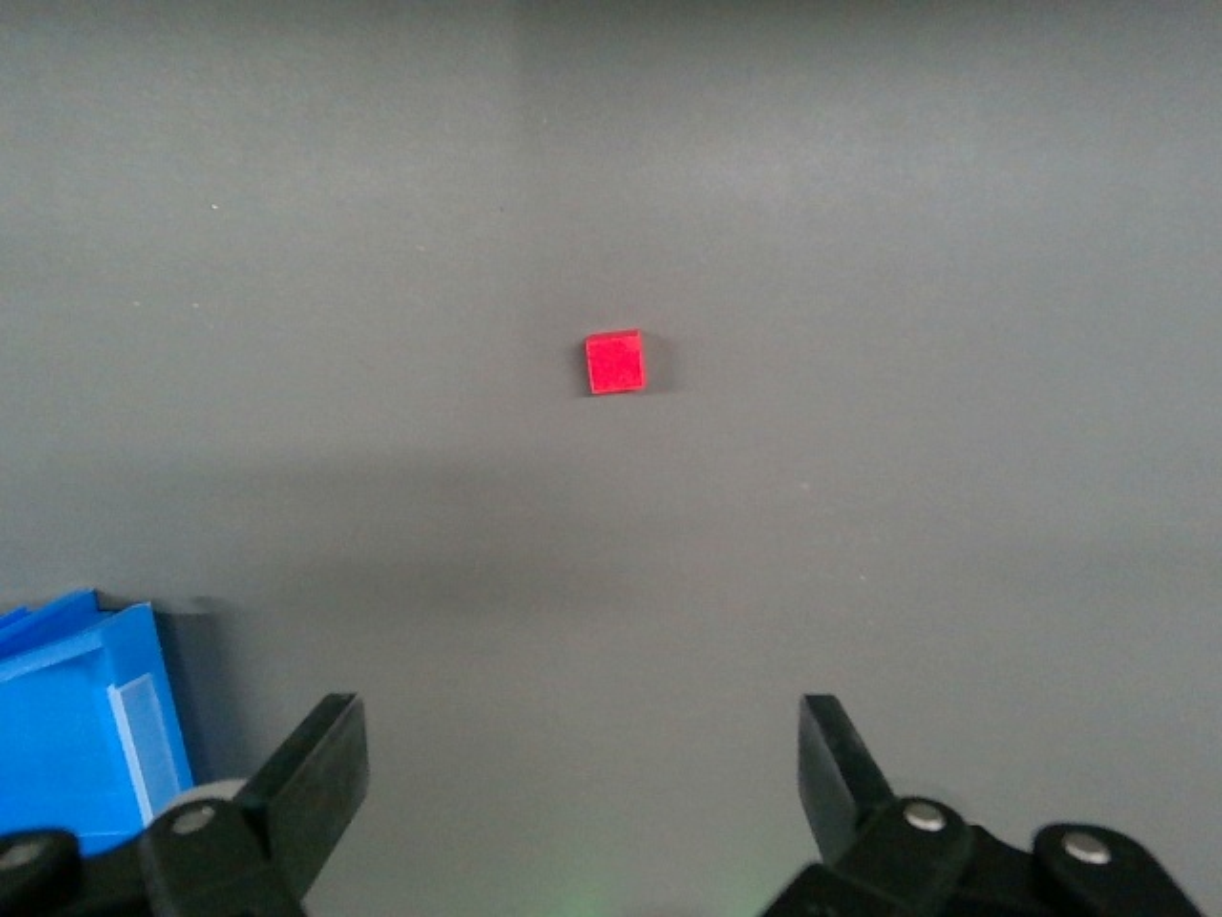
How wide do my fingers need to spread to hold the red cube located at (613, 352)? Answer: 3.7 centimeters
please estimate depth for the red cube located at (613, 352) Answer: 50.5 centimeters
